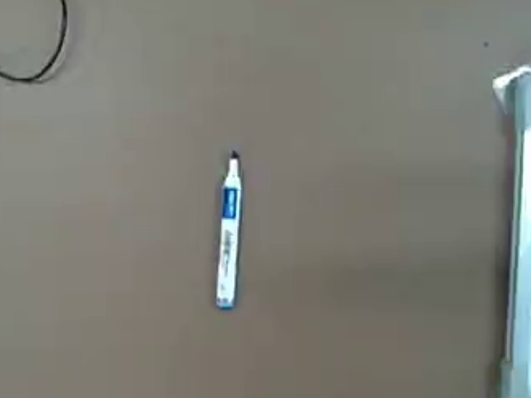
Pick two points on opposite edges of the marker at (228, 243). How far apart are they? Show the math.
Real span ≈ 13.7 cm
Edge pixels: (225, 309), (234, 153)
Span in the image = √((234 - 225)² + (309 - 153)²) = 156 px
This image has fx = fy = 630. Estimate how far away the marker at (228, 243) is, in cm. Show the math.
Depth = focal length · real span / span in the image = 630 · 13.7 / 156 = 55.3 cm
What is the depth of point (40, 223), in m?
0.556
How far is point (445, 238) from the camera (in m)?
0.541
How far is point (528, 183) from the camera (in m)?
0.523
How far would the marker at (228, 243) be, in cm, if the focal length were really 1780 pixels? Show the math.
Depth = focal length · real span / span in the image = 1780 · 13.7 / 156 = 156.3 cm
